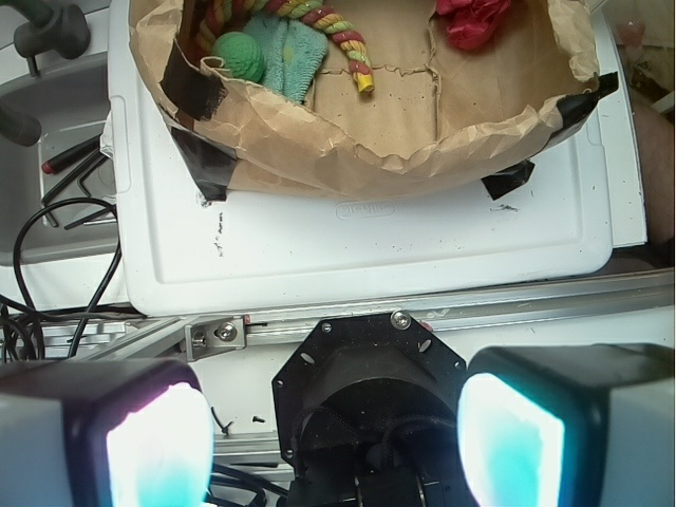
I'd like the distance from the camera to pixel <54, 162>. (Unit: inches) 12.8 inches
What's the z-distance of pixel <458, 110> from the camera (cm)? 28.5 centimeters
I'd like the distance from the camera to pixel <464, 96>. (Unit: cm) 28.5 centimeters
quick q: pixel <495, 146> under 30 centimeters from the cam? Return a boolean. true
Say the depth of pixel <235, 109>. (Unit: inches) 7.2 inches
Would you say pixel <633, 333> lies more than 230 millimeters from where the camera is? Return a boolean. true
